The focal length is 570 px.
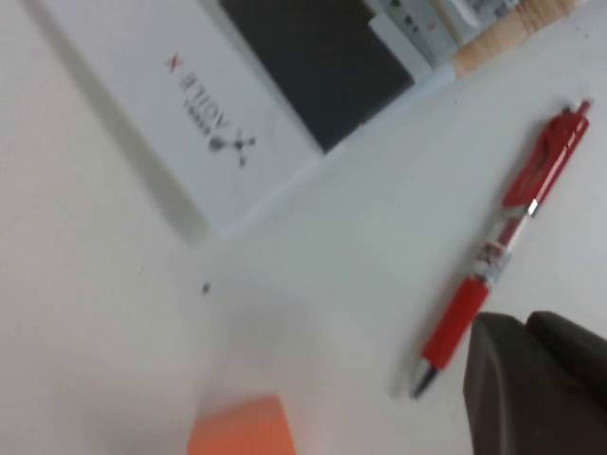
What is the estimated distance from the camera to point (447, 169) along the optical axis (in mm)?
261

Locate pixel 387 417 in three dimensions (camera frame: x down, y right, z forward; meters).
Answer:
(0.077, 0.038, 0.243)

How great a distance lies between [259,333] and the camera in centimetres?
24.3

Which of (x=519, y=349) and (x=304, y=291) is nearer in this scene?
(x=519, y=349)

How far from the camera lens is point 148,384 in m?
0.237

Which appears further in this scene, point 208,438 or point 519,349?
point 208,438

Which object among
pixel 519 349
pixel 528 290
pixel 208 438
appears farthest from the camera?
pixel 528 290

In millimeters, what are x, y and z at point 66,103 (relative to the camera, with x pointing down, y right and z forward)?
(-57, -99, 249)

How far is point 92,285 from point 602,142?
236 mm

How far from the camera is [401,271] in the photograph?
0.832ft

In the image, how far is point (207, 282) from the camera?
24.5cm

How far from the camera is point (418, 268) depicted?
0.834 ft

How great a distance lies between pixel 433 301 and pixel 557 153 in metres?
0.085

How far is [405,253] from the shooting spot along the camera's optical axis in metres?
0.255

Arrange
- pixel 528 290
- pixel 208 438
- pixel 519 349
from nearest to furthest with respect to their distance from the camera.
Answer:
1. pixel 519 349
2. pixel 208 438
3. pixel 528 290

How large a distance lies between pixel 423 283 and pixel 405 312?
15 millimetres

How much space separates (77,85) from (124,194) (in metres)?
0.052

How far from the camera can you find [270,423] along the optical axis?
0.209 m

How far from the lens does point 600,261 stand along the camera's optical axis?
0.855 feet

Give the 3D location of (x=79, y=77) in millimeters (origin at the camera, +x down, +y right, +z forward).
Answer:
(-68, -94, 251)

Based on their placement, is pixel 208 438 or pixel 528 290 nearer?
pixel 208 438

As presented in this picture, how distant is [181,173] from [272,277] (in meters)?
0.058

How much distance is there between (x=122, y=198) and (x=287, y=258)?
7.5 cm
